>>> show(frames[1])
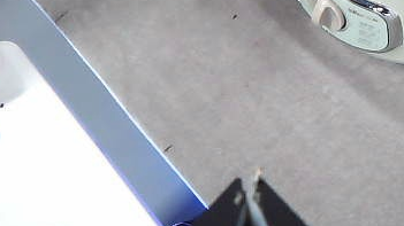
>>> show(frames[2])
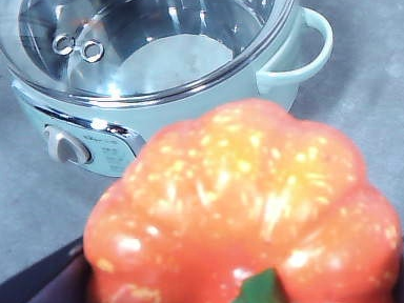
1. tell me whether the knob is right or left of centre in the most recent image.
Left.
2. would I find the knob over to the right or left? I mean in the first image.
Right.
